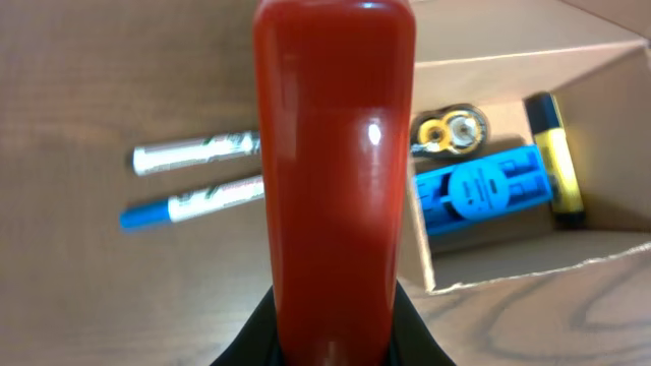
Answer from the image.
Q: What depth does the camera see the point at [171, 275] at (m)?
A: around 0.269 metres
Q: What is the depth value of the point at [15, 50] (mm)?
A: around 270 millimetres
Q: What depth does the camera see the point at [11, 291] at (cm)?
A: around 25.4 centimetres
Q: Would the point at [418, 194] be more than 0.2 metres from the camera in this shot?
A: yes
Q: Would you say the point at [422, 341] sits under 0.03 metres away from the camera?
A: no
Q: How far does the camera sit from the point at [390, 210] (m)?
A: around 0.065 metres
